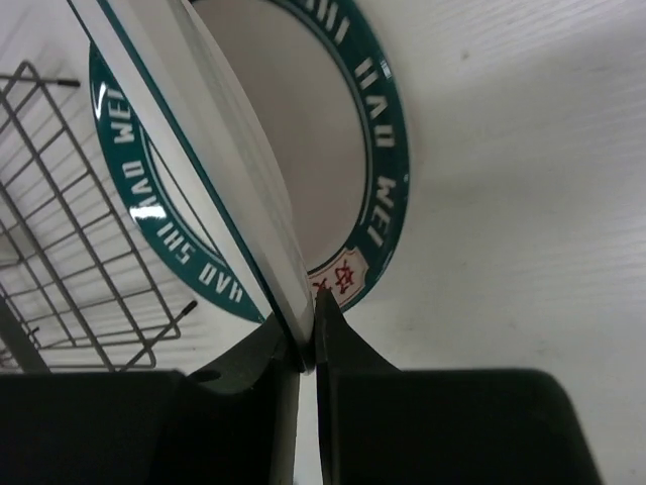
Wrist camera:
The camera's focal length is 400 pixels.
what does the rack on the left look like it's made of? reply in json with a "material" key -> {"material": "metal wire"}
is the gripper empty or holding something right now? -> holding something
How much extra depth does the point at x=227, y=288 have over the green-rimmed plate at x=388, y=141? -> 9.1 centimetres.
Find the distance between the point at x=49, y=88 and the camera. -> 28.7 centimetres.
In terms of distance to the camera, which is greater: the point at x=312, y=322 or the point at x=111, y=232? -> The point at x=111, y=232.
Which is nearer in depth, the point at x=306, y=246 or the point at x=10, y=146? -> The point at x=306, y=246.
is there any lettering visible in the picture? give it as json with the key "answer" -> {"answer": "yes"}
